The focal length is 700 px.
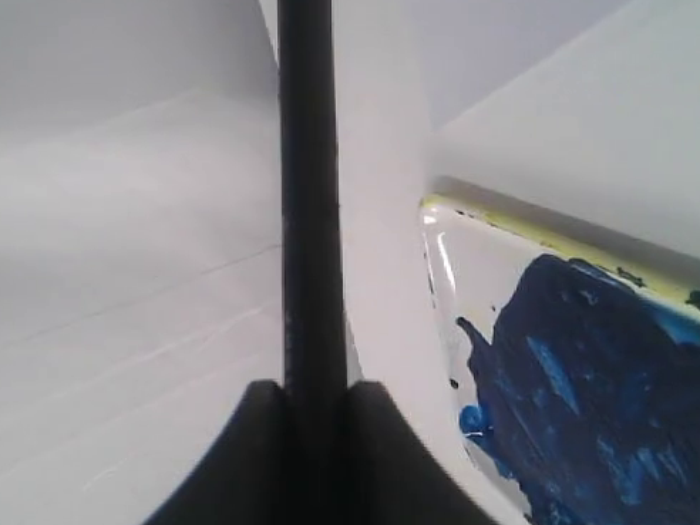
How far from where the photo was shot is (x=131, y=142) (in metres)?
0.616

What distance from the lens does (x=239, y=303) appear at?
69.8 cm

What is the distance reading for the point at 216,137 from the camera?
64.0 centimetres

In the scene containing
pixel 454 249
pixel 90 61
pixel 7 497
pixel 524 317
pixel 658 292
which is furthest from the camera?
pixel 7 497

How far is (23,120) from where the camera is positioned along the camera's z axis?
1.913 feet

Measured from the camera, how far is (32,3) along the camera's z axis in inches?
21.98

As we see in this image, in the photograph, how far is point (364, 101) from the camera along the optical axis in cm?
46.1

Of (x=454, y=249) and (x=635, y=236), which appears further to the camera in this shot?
(x=454, y=249)

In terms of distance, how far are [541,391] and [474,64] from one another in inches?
6.57

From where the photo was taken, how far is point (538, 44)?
27.9 cm

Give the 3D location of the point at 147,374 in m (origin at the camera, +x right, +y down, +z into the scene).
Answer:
(-0.199, 0.110, 0.681)

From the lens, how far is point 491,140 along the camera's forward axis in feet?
1.091

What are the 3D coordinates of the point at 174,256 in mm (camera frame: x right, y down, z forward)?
(-170, -5, 667)

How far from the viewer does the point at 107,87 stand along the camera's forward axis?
1.947 feet

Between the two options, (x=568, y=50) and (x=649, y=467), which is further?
(x=649, y=467)

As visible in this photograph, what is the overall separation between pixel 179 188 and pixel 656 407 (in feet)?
1.557

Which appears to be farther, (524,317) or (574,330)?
(524,317)

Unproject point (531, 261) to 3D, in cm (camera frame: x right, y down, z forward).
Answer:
(8.4, -0.1, 33.1)

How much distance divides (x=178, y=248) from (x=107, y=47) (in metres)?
0.193

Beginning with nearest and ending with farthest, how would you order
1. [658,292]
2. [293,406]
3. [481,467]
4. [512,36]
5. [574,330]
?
[293,406], [658,292], [512,36], [574,330], [481,467]

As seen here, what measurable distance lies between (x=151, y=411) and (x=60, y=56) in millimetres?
344

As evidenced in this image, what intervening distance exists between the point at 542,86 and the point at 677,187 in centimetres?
7.1

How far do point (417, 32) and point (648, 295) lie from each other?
0.182 m
